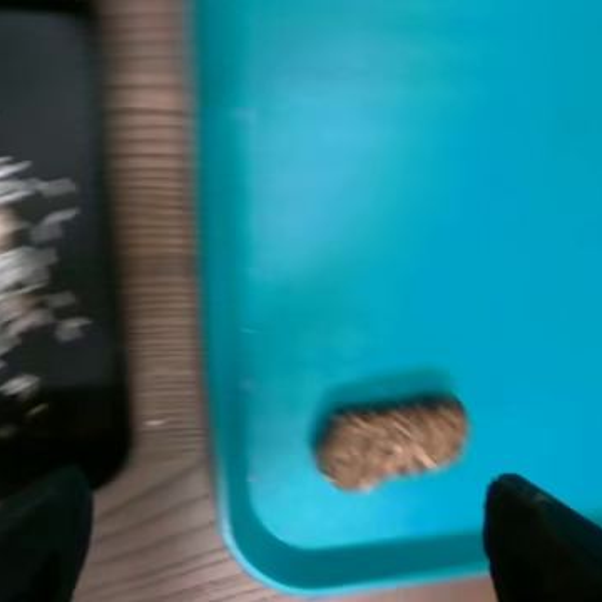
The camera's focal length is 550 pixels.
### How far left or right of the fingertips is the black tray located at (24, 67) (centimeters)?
left: 10.0

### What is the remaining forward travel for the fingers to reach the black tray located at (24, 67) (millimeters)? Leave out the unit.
149

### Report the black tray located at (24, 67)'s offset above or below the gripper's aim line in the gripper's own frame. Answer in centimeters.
up: 6.3

